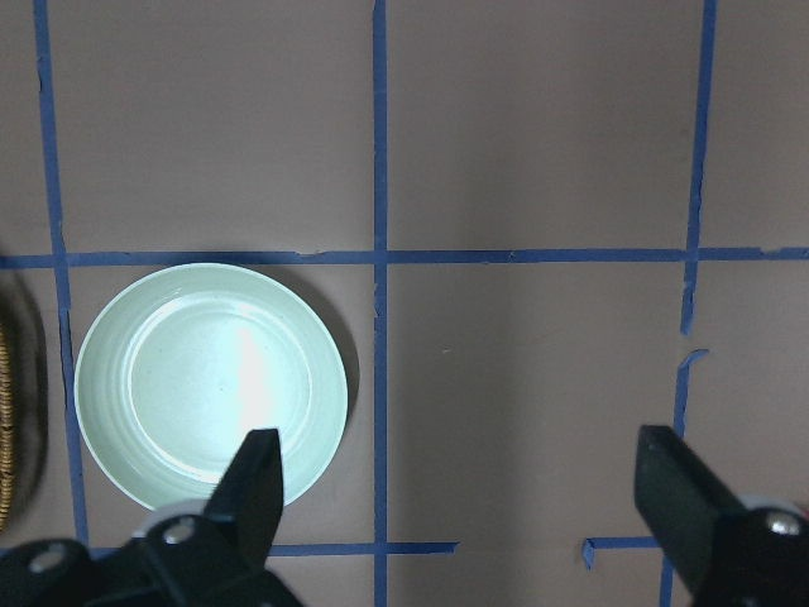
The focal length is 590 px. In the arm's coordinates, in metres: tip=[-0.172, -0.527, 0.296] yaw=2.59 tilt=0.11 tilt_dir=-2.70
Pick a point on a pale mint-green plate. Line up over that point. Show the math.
Pale mint-green plate: pixel (209, 383)
Going straight down, the gripper lands at: (416, 306)
Offset right in the image ~ -0.161 m
Offset up in the image ~ -0.057 m
Image right, in the arm's axes = (cos(yaw), sin(yaw)) = (cos(2.59), sin(2.59)) = (-0.852, 0.524)
Image up, in the arm's axes = (-sin(yaw), cos(yaw)) = (-0.524, -0.852)
Move = offset right * image right + offset up * image up = -0.161 * (-0.852, 0.524) + (-0.057) * (-0.524, -0.852) = (0.167, -0.036) m
Goal = tip + move = (-0.172, -0.527) + (0.167, -0.036) = (-0.005, -0.563) m
Distance to move = sqrt(0.167**2 + (-0.036)**2) = 0.171 m
Lined up before moving (within 0.02 m)? 0.171 >= 0.02, so no
